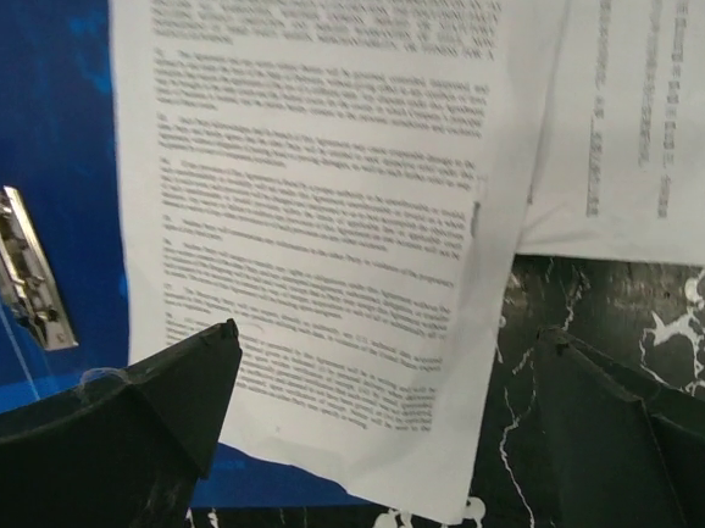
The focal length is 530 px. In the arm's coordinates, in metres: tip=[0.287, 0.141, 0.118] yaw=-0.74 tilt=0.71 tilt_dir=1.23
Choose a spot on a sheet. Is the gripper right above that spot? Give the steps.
Sheet: at (331, 98)
Where the gripper would land: (456, 266)
Error right in the picture ≈ -0.058 m
Error up in the picture ≈ 0.074 m
Picture right, in the arm's axes = (cos(yaw), sin(yaw)) = (cos(-0.74), sin(-0.74)) = (0.738, -0.674)
Picture up, in the arm's axes = (-sin(yaw), cos(yaw)) = (0.674, 0.738)
Move = error right × picture right + error up × picture up = -0.058 × (0.738, -0.674) + 0.074 × (0.674, 0.738) = (0.007, 0.094) m
New position = tip + move = (0.287, 0.141) + (0.007, 0.094) = (0.294, 0.235) m
Length of the move = √(0.007² + 0.094²) = 0.094 m
Lined up (within 0.02 m)? 0.094 ≥ 0.02, so no
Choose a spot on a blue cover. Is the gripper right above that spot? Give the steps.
Blue cover: at (0, 49)
Where the gripper would land: (456, 266)
Error right in the picture ≈ -0.249 m
Error up in the picture ≈ 0.105 m
Picture right, in the arm's axes = (cos(yaw), sin(yaw)) = (cos(-0.74), sin(-0.74)) = (0.738, -0.674)
Picture up, in the arm's axes = (-sin(yaw), cos(yaw)) = (0.674, 0.738)
Move = error right × picture right + error up × picture up = -0.249 × (0.738, -0.674) + 0.105 × (0.674, 0.738) = (-0.113, 0.245) m
New position = tip + move = (0.287, 0.141) + (-0.113, 0.245) = (0.174, 0.386) m
Length of the move = √((-0.113)² + 0.245²) = 0.270 m
Lined up (within 0.02 m)? 0.270 ≥ 0.02, so no
